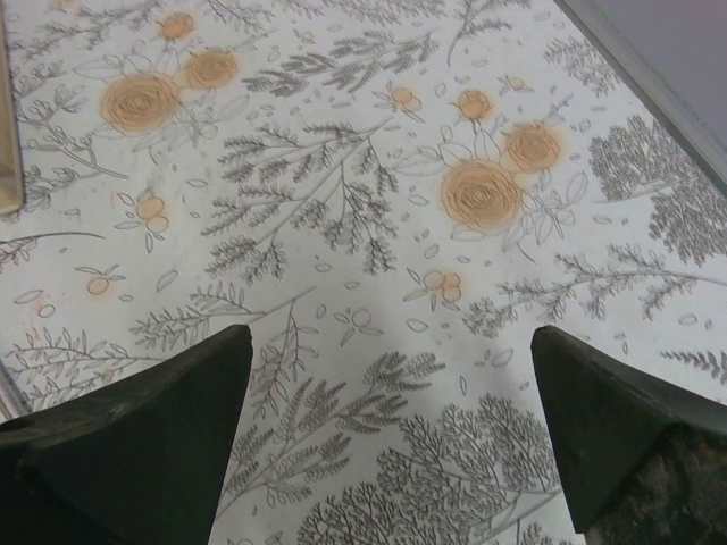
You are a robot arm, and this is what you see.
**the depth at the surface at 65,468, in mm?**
About 69 millimeters.

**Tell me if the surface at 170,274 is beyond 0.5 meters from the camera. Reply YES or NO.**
NO.

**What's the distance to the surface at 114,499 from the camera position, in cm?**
About 8.1 centimeters.

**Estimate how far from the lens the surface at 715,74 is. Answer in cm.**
About 26.0 centimeters.

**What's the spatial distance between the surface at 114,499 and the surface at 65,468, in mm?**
About 15 millimeters.

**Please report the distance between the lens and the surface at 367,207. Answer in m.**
About 0.234 meters.

